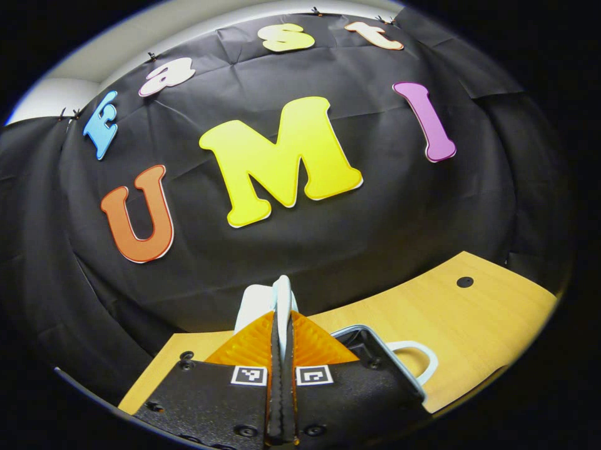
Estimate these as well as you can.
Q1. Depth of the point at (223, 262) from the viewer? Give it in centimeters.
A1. ~45.8 cm

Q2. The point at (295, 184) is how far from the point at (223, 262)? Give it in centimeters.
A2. ~27.6 cm

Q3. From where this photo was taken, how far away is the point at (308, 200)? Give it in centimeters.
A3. ~43.9 cm

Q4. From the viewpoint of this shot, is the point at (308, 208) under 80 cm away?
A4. Yes

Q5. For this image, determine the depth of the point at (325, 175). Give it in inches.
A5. ~16.9 in

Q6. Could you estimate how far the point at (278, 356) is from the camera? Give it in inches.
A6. ~3.0 in

